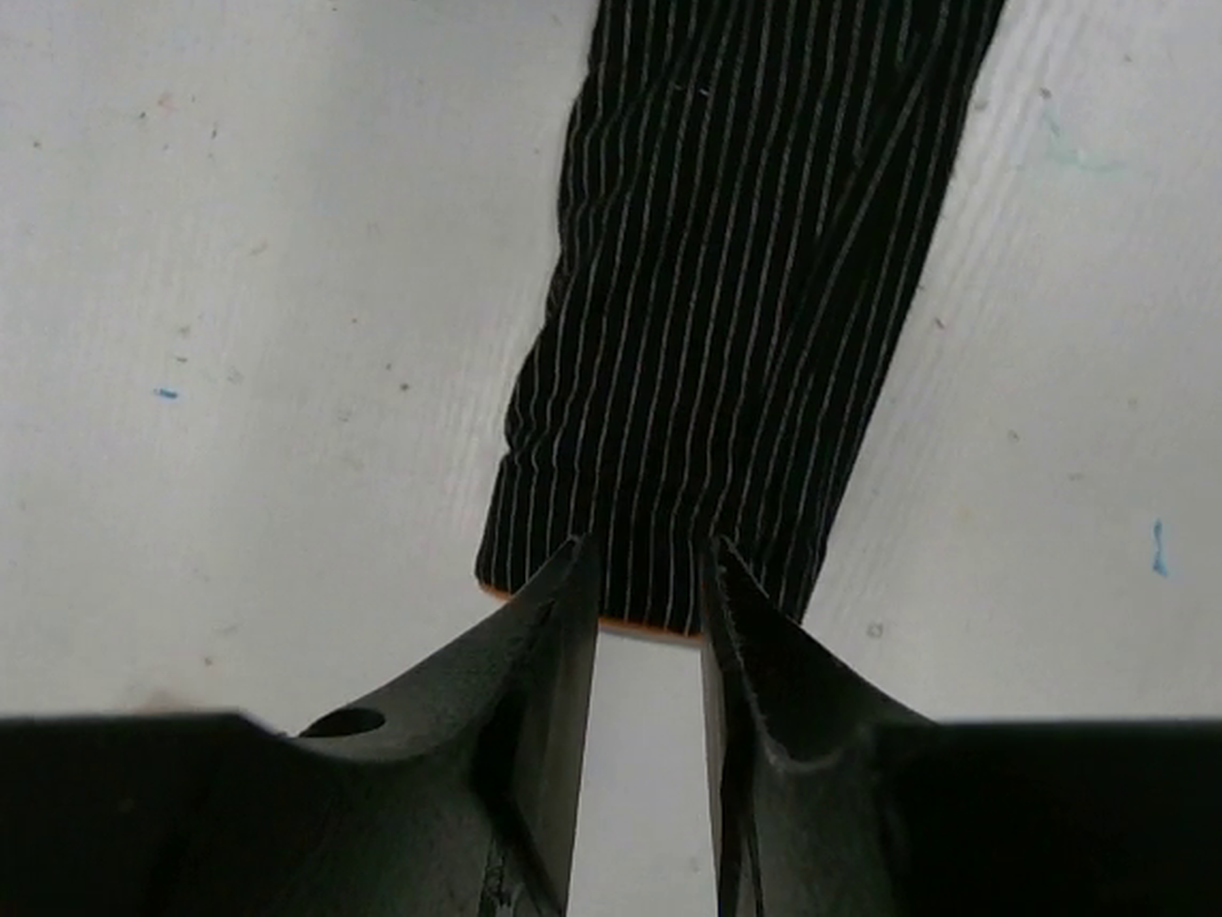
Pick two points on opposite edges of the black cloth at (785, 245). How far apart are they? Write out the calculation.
Physical size ≈ 9.1 cm
Opposite edges: (560, 189), (917, 278)
Apparent size = √((917 - 560)² + (278 - 189)²) = 368 px
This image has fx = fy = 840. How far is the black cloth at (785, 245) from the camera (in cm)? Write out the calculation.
Depth = focal length · physical size / apparent size = 840 · 9.1 / 368 = 20.8 cm
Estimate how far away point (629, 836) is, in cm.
24.7
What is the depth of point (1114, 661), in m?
0.23
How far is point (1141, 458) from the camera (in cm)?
22.0
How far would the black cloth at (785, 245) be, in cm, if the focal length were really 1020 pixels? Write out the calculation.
Depth = focal length · physical size / apparent size = 1020 · 9.1 / 368 = 25.2 cm
